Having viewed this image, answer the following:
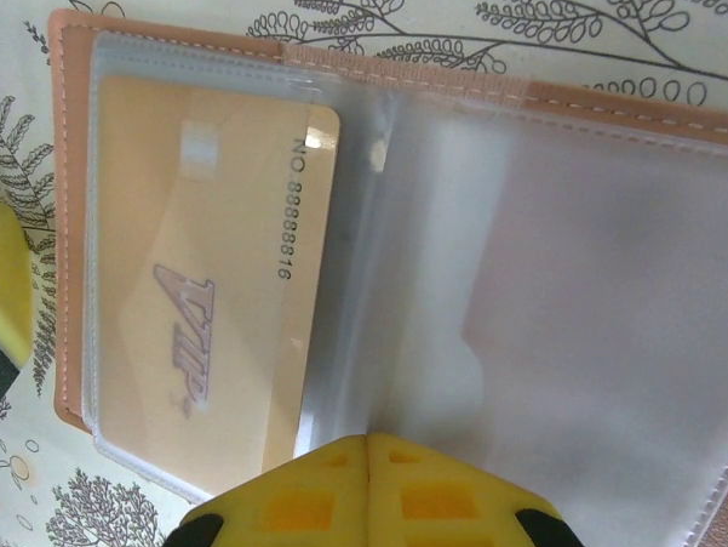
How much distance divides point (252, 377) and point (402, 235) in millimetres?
42

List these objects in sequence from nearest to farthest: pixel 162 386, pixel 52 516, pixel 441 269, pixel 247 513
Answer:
pixel 247 513
pixel 441 269
pixel 162 386
pixel 52 516

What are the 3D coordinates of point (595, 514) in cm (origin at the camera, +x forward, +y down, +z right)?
(8.5, 4.4, 4.2)

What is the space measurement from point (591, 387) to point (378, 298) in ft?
0.13

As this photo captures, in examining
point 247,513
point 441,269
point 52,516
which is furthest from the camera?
point 52,516

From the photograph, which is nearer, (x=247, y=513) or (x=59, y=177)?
(x=247, y=513)

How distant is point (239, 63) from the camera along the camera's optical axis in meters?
0.09

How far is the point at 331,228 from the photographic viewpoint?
0.09 meters

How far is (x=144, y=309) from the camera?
103 millimetres

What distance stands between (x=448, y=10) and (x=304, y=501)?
81 millimetres

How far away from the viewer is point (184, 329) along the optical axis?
0.327 ft

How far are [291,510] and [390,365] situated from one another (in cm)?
3.2

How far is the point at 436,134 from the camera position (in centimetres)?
8.0

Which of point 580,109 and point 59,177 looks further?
point 59,177

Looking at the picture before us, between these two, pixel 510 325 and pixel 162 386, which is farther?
pixel 162 386

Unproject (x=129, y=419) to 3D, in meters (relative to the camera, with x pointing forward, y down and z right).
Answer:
(0.113, 0.035, -0.057)

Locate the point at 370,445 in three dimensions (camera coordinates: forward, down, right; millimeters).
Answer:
(83, 30, 1)

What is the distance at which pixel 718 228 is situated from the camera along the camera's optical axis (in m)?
0.07

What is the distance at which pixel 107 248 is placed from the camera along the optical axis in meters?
0.10

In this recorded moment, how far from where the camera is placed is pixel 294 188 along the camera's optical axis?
0.273 feet

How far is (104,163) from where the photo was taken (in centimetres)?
9.9

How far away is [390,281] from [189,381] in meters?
0.05
